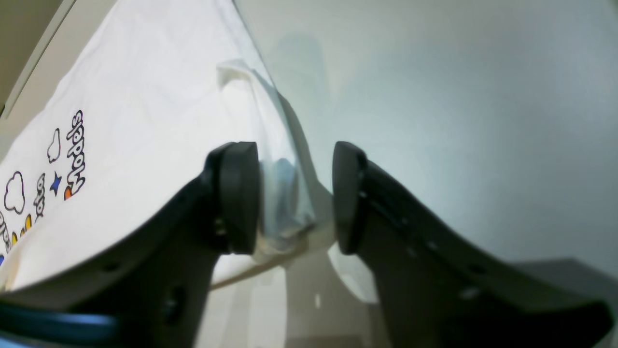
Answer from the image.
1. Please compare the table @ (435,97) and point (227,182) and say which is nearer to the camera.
point (227,182)
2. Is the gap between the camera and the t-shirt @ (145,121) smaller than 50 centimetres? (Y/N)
Y
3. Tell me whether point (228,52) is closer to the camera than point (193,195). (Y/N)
N
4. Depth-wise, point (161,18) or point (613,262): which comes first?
point (613,262)
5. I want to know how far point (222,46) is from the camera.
19.9 centimetres
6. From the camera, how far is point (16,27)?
43.4 centimetres
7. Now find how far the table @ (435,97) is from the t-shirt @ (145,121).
23.5 centimetres
